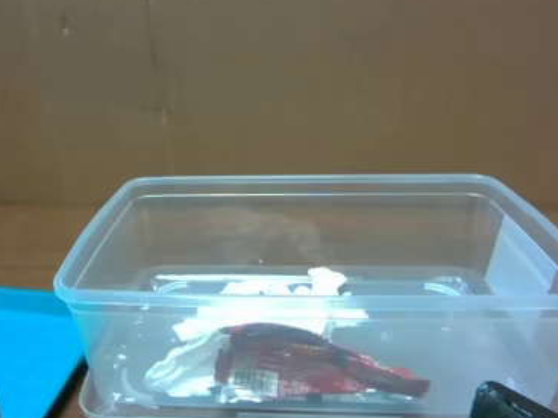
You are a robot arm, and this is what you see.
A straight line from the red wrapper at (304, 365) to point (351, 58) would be 378mm long.
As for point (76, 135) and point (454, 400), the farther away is point (76, 135).
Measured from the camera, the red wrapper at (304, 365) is 304mm away.
